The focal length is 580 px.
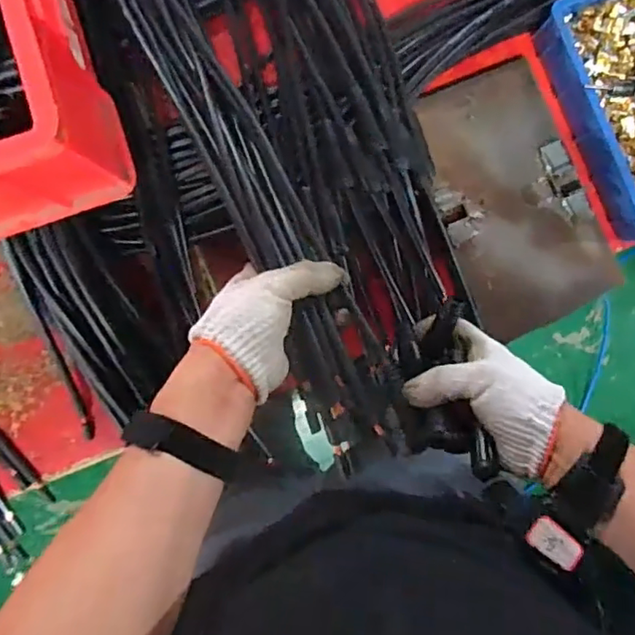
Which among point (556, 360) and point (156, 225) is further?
point (556, 360)

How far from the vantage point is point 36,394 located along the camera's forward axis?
25.85 inches

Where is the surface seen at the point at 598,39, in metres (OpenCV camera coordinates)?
(0.307, -0.305, 0.569)

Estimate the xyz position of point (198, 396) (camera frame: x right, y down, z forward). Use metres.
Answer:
(-0.080, 0.053, 0.432)

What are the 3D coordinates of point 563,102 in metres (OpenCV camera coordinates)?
(0.289, -0.253, 0.625)

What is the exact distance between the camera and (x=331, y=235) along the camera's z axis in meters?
0.595

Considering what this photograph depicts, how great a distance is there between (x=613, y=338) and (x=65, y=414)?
140.3 centimetres

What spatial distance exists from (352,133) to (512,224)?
0.212m

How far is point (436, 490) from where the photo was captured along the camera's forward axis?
0.606 m

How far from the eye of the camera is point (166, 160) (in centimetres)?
60.6

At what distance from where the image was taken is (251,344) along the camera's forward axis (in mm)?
446

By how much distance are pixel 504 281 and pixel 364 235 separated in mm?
169

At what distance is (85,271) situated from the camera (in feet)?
1.940

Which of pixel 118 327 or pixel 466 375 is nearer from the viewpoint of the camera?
pixel 466 375

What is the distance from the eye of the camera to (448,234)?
0.627 m

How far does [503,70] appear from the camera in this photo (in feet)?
2.023

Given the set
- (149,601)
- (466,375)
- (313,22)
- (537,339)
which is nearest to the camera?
(149,601)

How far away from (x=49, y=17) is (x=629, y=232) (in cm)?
59.9

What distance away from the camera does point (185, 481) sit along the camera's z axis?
406 mm

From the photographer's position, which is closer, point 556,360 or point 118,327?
point 118,327

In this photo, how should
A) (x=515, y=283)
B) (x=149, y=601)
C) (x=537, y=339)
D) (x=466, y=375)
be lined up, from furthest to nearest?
(x=537, y=339) > (x=515, y=283) > (x=466, y=375) > (x=149, y=601)

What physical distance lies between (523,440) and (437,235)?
0.263 m
